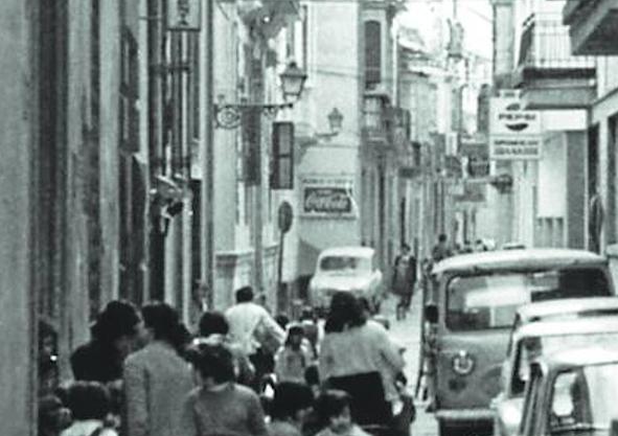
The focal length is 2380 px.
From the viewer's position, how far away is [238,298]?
2300 centimetres

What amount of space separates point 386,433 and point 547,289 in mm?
5747

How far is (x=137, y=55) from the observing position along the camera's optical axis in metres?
22.9

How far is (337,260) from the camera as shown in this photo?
52.6m

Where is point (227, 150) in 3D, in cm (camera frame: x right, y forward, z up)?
(-130, 3801, 108)

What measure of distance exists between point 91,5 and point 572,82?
2181cm

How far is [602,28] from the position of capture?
25695 millimetres

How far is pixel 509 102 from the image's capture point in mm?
47207

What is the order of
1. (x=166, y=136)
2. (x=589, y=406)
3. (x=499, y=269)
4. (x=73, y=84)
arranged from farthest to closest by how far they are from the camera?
(x=166, y=136), (x=499, y=269), (x=73, y=84), (x=589, y=406)

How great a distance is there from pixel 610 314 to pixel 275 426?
21.9ft

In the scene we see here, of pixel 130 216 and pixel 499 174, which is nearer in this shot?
pixel 130 216

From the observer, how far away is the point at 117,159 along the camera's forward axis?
20052 millimetres

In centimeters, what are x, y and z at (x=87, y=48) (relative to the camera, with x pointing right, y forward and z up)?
(-157, 1702, 120)

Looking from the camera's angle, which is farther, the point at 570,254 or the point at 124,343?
the point at 570,254

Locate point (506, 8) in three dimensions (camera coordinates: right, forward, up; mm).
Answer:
(5282, 63554, 5593)

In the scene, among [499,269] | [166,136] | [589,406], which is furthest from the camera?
[166,136]

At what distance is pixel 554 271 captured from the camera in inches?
872

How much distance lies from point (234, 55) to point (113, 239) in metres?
20.7

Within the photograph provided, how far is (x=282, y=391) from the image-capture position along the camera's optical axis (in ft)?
40.7

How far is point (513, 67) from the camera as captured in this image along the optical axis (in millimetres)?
58735

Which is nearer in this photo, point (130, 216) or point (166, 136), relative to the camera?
point (130, 216)

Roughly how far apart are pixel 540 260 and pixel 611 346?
9.07m

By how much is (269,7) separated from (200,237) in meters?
11.6
